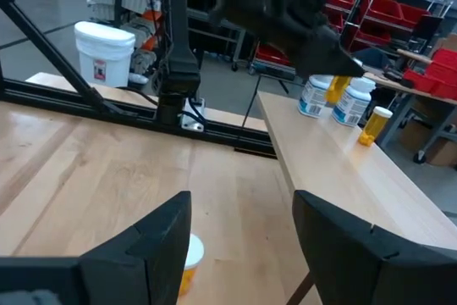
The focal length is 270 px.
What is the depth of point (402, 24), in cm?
391.8
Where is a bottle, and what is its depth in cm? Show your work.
Pixel: (350, 108)
Endpoints: (341, 123), (367, 79)
Size in pixels = sqrt((367 - 341)^2 + (123 - 79)^2) = 51 px
Real size ≈ 8.6 cm
Distance from the camera = focal length * real size / size in pixels = 270 * 8.6 / 51 = 45.5 cm
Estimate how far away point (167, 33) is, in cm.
54.9
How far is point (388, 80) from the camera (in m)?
2.532
